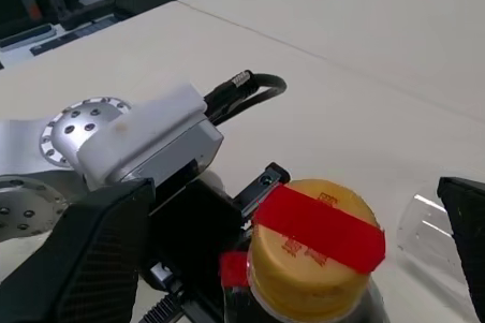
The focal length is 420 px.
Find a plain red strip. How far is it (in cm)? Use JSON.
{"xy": [336, 234], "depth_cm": 9.8}
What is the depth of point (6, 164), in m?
0.225
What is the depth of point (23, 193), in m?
0.225
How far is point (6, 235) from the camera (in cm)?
24.3
